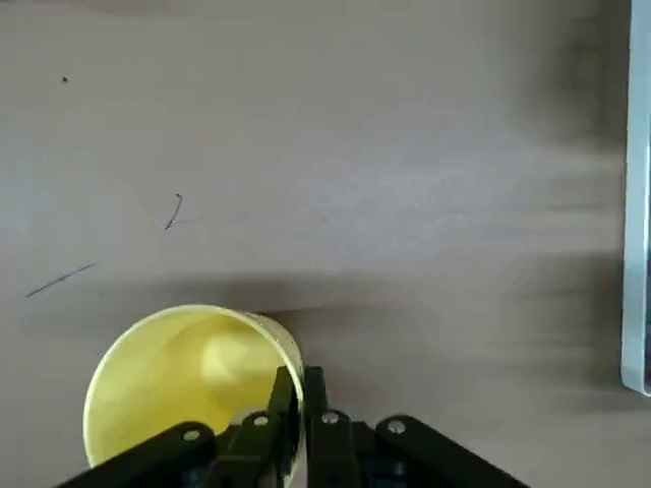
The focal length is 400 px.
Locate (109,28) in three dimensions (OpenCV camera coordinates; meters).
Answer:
(-0.120, -0.120, 0.216)

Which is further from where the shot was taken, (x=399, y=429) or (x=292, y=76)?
(x=292, y=76)

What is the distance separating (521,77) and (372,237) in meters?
0.117

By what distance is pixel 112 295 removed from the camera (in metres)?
0.216

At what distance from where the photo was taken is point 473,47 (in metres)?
0.210

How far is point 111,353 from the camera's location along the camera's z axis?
14.8 cm

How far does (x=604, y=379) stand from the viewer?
0.206 metres

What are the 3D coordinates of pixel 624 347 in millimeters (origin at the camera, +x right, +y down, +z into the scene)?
(155, 53, 204)

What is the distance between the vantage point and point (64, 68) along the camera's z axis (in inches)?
8.54

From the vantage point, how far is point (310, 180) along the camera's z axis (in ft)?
0.697

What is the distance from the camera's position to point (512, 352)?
0.208 metres

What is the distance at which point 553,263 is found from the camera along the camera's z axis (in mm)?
208

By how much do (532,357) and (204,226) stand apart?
18.9 cm

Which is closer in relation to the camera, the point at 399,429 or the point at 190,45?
the point at 399,429

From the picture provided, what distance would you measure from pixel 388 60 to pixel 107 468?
211 mm

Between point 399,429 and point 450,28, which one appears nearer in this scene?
point 399,429

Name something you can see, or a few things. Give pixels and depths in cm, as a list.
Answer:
- bright-yellow plastic cup (194, 377): 20.0 cm

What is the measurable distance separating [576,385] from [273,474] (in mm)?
180
